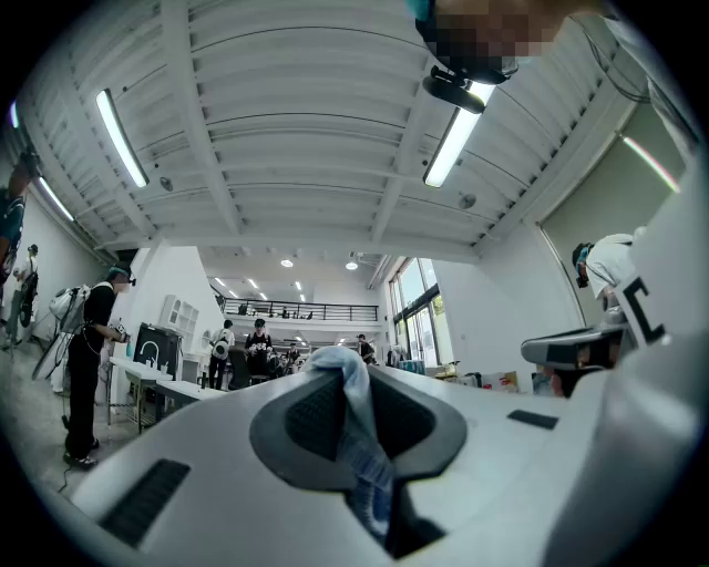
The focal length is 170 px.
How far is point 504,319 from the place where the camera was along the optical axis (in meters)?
2.110

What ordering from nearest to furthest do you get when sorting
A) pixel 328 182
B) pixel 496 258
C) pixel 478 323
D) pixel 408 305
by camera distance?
pixel 328 182 → pixel 496 258 → pixel 478 323 → pixel 408 305

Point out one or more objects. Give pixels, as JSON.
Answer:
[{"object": "cloth", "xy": [360, 437]}]

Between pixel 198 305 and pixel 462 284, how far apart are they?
661.8 cm

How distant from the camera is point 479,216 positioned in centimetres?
206.2

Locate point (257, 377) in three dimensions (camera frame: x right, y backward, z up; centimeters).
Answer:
(-134.4, -197.0, -130.5)

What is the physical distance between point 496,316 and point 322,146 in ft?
11.061

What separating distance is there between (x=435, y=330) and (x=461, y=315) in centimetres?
148.9

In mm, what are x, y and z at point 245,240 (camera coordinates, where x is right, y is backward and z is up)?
(-1531, -2084, 605)

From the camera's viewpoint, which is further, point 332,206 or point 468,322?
point 468,322

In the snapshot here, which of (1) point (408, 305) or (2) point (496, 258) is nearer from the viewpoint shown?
(2) point (496, 258)

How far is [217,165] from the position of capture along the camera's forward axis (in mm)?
1254

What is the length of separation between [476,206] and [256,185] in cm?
285.4

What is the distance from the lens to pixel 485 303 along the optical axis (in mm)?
2510

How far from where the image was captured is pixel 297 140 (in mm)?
1230

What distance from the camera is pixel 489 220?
6.960 feet

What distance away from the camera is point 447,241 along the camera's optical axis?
2.623 meters

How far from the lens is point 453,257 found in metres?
2.601
